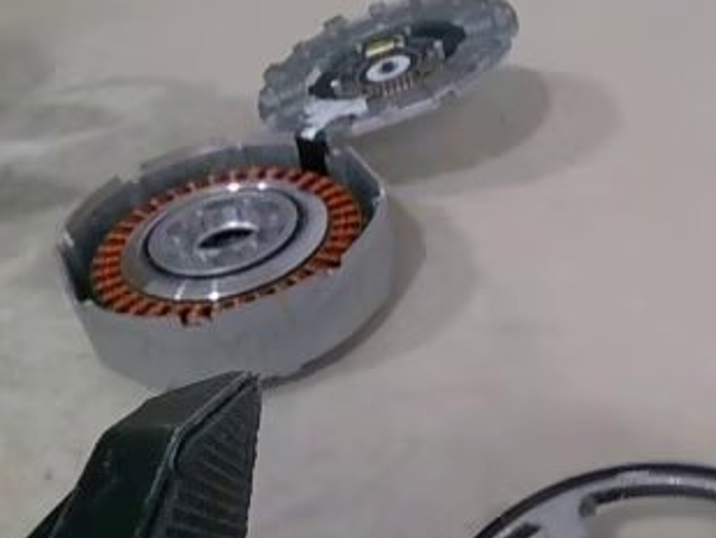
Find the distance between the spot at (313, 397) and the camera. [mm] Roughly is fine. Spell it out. Two hundred twenty-four millimetres.
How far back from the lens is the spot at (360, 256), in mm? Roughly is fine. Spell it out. Two hundred thirty-seven millimetres.
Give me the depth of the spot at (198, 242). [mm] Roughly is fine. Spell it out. Two hundred fifty-seven millimetres.
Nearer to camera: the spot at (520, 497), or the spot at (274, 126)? The spot at (520, 497).
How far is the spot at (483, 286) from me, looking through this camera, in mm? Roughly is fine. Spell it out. Two hundred forty-four millimetres.
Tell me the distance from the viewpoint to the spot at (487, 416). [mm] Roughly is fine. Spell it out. Two hundred seven millimetres.
